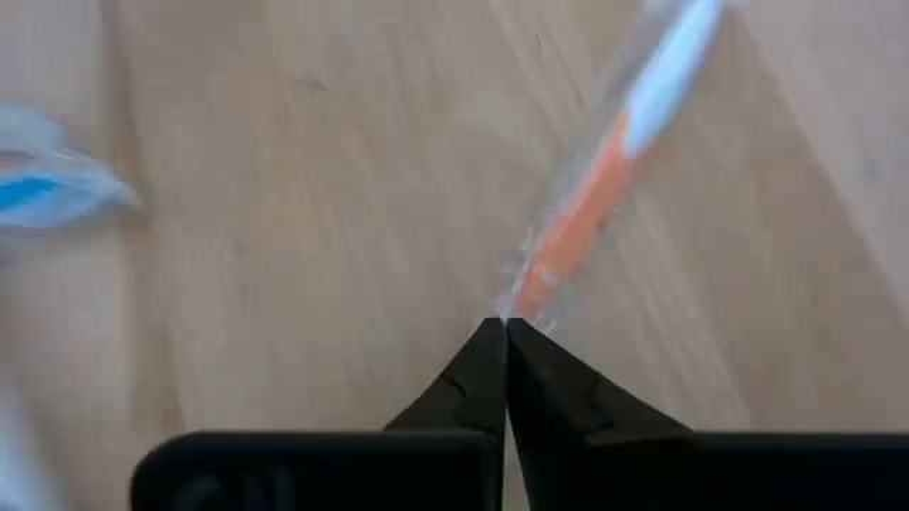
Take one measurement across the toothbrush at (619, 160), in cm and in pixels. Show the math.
Real size ~ 1.1 cm
Opposite edges: (599, 148), (633, 169)
Size in the image = sqrt((633 - 599)**2 + (169 - 148)**2) = 40 px
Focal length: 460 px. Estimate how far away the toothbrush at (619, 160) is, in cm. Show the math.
Depth = focal length * real size / size in the image = 460 * 1.1 / 40 = 12.7 cm
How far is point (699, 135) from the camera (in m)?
0.131
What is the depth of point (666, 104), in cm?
13.3
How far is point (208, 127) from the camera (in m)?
0.140
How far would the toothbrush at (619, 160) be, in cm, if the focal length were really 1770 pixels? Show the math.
Depth = focal length * real size / size in the image = 1770 * 1.1 / 40 = 48.7 cm
